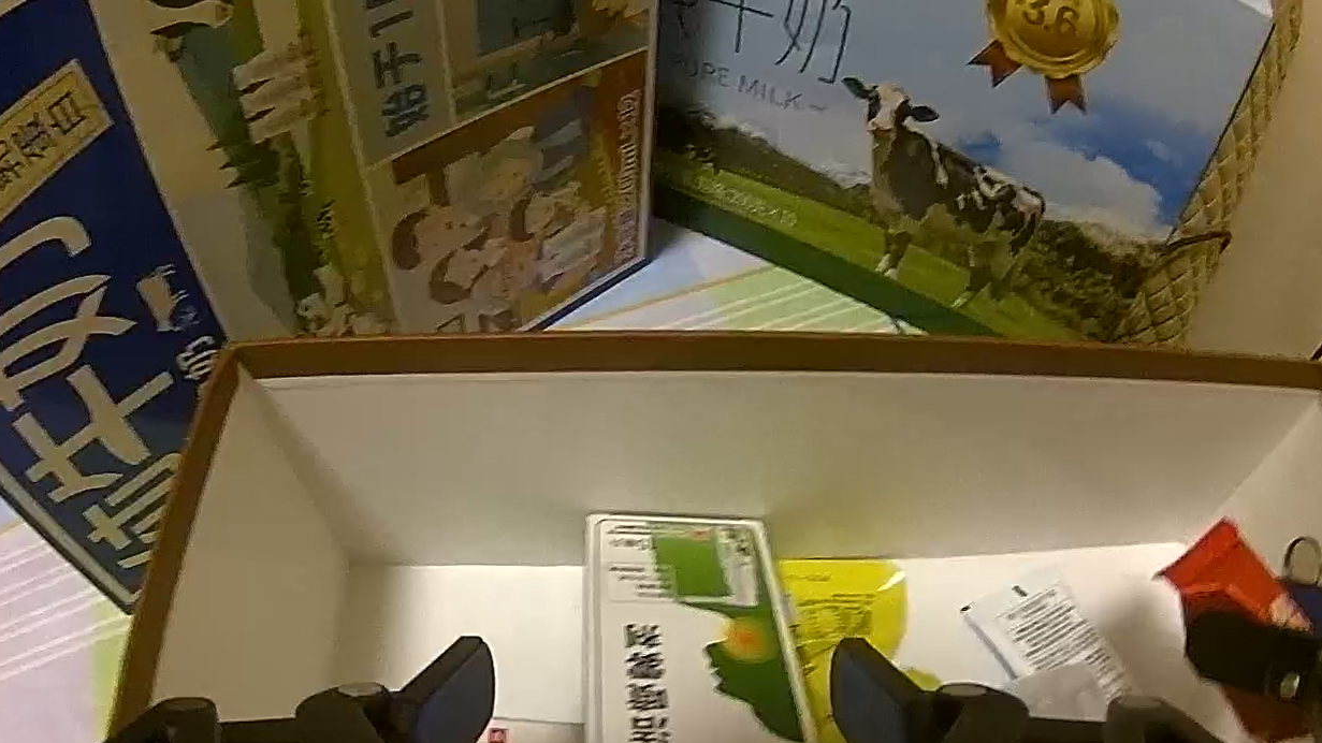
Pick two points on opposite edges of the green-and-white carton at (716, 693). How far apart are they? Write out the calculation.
Actual size ≈ 5.4 cm
Edges: (586, 693), (803, 693)
Apparent size = 803 − 586 = 217 px
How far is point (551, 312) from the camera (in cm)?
34.0
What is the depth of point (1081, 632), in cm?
26.6
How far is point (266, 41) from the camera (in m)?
0.168
